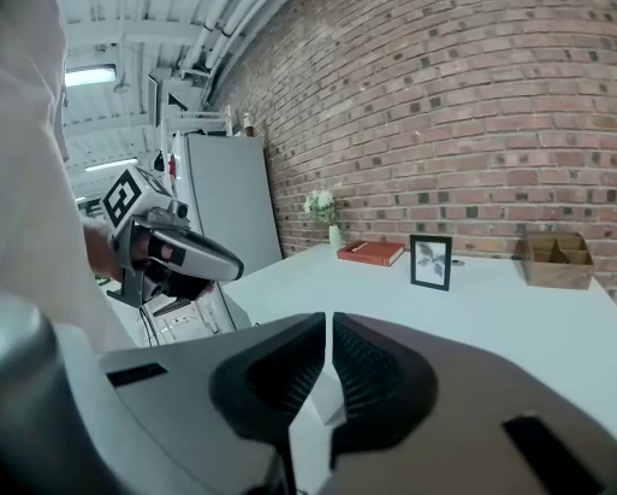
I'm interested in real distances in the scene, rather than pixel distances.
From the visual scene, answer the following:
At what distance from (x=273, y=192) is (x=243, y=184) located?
26.0cm

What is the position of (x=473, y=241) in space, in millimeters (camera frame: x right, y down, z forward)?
(588, -7, 504)

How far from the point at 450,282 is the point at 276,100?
1385mm

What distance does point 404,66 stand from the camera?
44.0cm

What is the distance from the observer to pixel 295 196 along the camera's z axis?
114.7 cm

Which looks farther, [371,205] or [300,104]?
[300,104]

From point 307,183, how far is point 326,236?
1.087ft

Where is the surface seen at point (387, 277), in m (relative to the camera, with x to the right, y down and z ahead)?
(0.255, 0.102, 0.560)

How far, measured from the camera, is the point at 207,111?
1963mm

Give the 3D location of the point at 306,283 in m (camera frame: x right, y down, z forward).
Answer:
(-0.009, 0.127, 0.645)

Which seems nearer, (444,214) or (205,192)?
(444,214)

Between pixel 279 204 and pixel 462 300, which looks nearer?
pixel 462 300

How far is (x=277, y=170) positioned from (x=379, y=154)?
2.499ft

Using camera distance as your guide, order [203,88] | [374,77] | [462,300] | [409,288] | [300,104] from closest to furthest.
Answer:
1. [462,300]
2. [409,288]
3. [374,77]
4. [300,104]
5. [203,88]

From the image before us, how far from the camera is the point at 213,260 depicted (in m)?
0.190

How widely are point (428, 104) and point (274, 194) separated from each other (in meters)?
1.096

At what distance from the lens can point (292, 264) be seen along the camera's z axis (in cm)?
84.1

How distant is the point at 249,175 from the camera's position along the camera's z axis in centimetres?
111.8

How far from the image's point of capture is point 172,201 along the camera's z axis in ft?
0.725

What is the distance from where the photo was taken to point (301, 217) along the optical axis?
3.823 feet

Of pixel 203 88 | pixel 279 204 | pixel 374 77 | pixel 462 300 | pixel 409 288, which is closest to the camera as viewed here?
pixel 462 300

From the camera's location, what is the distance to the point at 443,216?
0.562 metres

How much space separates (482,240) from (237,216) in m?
1.236
